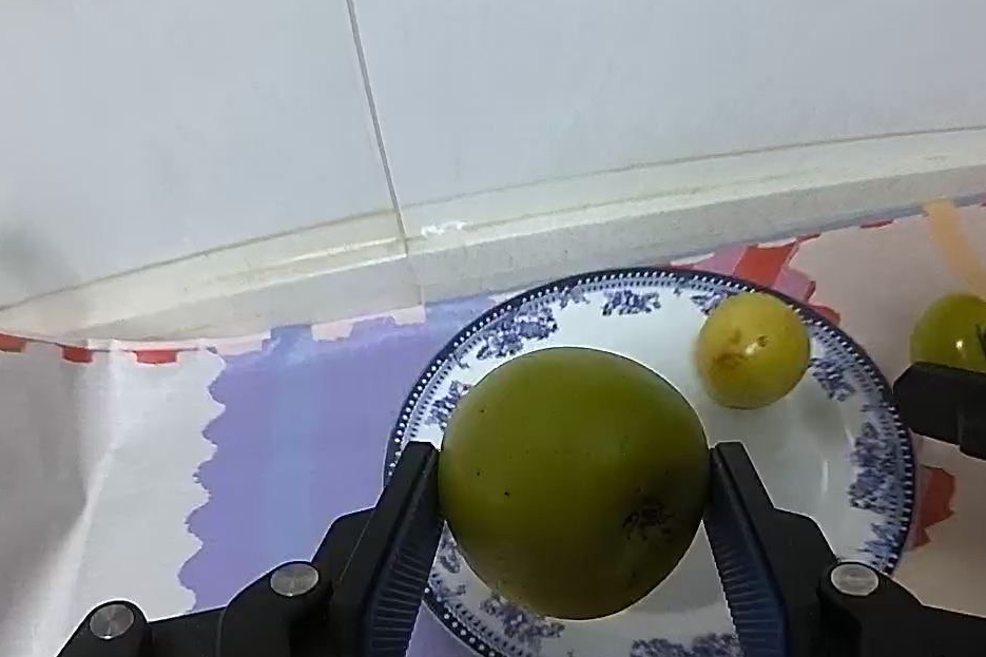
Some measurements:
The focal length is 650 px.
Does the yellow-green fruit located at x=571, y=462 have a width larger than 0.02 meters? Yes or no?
Yes
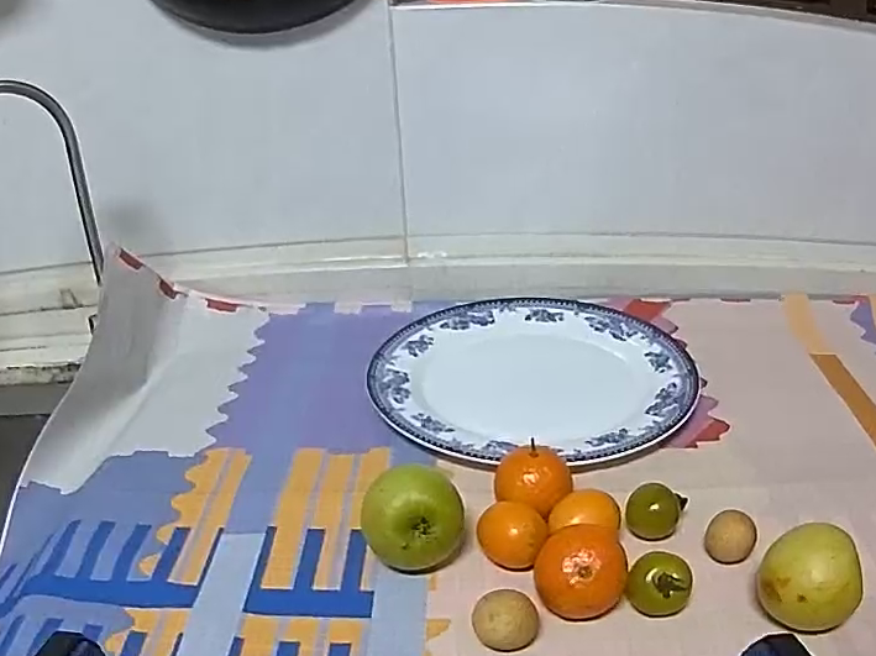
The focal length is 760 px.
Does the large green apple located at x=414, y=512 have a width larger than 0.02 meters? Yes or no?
Yes
